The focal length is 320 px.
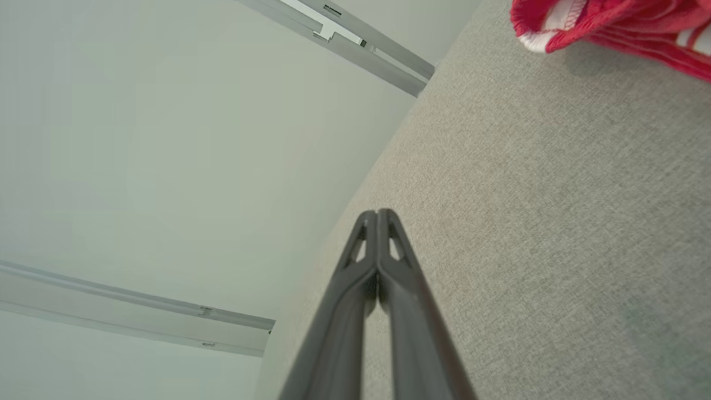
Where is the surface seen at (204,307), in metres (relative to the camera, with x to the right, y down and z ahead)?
(-0.528, 0.375, 1.153)

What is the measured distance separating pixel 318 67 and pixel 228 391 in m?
0.983

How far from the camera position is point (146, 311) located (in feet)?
3.613

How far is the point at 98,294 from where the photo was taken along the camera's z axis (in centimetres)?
107.1

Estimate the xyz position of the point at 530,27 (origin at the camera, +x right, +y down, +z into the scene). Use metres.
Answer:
(0.104, -0.102, 0.185)

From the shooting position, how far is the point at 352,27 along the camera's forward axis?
64.6 cm

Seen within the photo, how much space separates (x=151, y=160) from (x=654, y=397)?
937 mm

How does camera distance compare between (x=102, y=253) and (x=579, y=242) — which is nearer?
(x=579, y=242)

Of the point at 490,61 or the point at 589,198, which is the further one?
the point at 490,61

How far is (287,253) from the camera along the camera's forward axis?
1024 mm

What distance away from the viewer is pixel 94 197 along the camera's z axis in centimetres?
85.8

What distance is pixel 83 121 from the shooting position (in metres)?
0.733

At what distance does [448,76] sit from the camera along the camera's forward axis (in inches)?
13.72

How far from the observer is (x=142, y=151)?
0.787 metres

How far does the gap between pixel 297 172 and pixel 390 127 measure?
0.264m

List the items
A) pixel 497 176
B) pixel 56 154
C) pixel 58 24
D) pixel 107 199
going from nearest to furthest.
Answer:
1. pixel 497 176
2. pixel 58 24
3. pixel 56 154
4. pixel 107 199

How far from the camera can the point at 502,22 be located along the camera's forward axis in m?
0.286

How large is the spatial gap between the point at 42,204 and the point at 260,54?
0.745m

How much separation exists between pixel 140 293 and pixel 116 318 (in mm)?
94

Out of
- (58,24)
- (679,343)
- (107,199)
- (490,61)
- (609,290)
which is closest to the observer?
(679,343)

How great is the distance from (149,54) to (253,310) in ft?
2.886

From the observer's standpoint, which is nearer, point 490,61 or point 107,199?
point 490,61

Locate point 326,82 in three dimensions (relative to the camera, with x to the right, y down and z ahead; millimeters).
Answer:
(-63, -258, 708)
